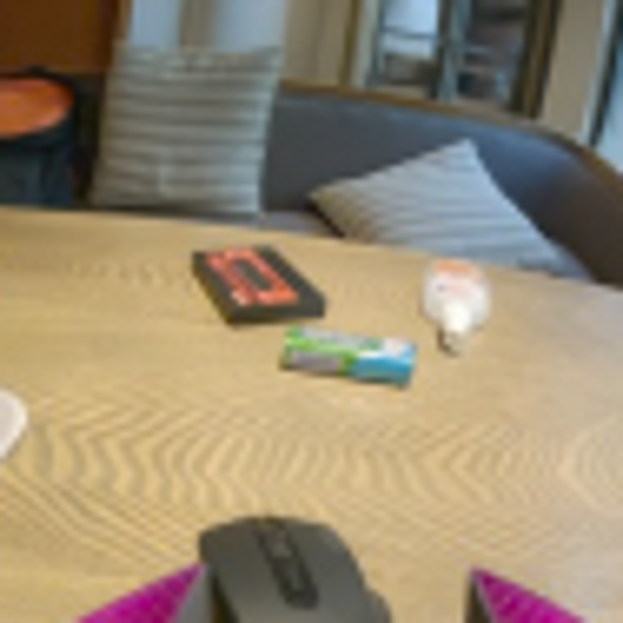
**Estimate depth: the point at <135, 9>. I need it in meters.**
2.478

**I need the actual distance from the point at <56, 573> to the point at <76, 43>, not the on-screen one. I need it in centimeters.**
307.3

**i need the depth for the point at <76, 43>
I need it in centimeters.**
262.6

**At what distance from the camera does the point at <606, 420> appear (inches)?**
15.0

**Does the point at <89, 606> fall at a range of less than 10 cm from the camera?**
no

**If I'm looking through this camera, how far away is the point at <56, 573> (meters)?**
0.213

